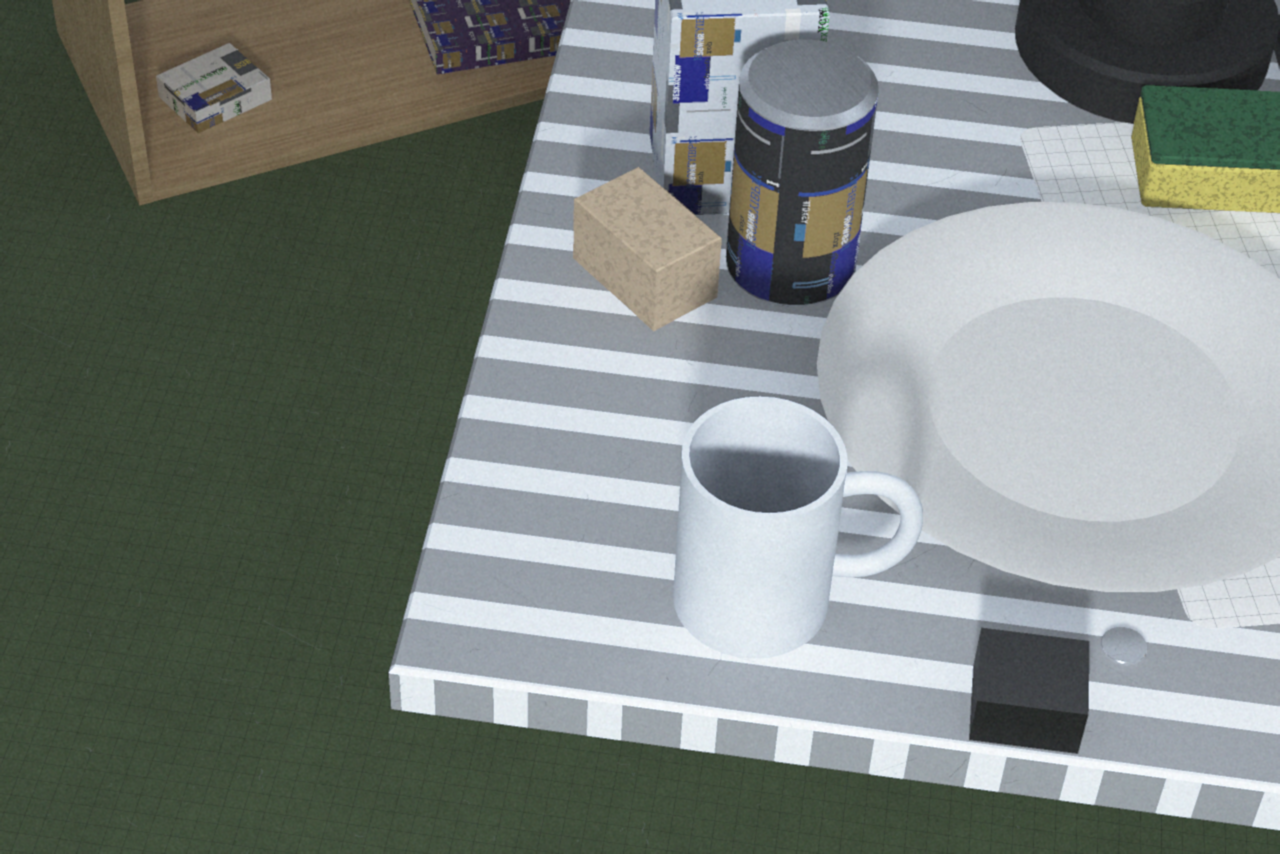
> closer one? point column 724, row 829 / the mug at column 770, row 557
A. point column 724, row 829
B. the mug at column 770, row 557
B
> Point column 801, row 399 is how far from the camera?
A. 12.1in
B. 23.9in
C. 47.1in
C
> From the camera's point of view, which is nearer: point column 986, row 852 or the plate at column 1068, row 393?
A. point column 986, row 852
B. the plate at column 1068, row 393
B
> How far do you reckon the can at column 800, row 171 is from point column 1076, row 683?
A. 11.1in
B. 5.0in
A
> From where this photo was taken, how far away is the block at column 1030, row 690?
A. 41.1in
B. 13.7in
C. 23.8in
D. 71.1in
A
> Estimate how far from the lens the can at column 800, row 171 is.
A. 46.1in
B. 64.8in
A
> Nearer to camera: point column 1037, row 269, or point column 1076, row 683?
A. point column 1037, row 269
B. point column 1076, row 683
B
